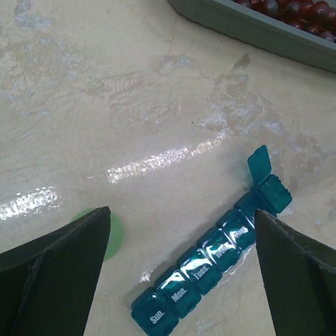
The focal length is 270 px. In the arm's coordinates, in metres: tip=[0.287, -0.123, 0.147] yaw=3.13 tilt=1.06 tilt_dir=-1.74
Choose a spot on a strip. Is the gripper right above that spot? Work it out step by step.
Strip: pixel (205, 269)
Going straight down, the gripper lands at: (149, 218)
Error right in the image ≈ 0.053 m
Error up in the image ≈ -0.047 m
Image right, in the arm's axes = (cos(yaw), sin(yaw)) = (cos(3.13), sin(3.13)) = (-1.000, 0.012)
Image up, in the arm's axes = (-sin(yaw), cos(yaw)) = (-0.012, -1.000)
Move = error right * image right + error up * image up = 0.053 * (-1.000, 0.012) + (-0.047) * (-0.012, -1.000) = (-0.052, 0.048) m
Target = tip + move = (0.287, -0.123) + (-0.052, 0.048) = (0.235, -0.075) m
Distance to move = sqrt((-0.052)^2 + 0.048^2) = 0.071 m
Lined up (within 0.02 m)? 0.071 >= 0.02, so no
